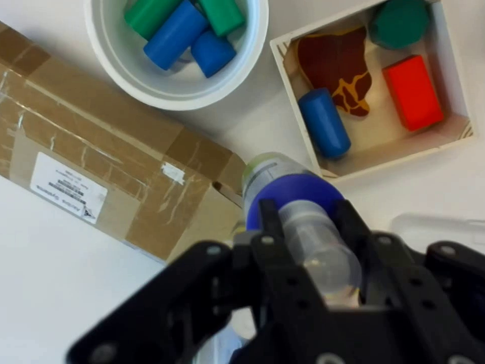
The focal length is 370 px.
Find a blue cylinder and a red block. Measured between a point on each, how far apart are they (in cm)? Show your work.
Blue cylinder: pixel (184, 26), depth ≈ 33.1 cm
Red block: pixel (413, 95), depth ≈ 33.9 cm
Offset across the image ≈ 21.7 cm
Depth offset = 33.9 - 33.1 = 0.8 cm
Straight-line distance = √(offset across the image² + depth offset²) = √(21.7² + 0.8²) = 21.7 cm
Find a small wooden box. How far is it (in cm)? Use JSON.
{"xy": [386, 144], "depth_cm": 36.4}
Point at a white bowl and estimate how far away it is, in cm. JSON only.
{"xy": [178, 89], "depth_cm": 34.4}
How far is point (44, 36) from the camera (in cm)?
38.5
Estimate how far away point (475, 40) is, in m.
0.334
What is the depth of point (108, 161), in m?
0.348
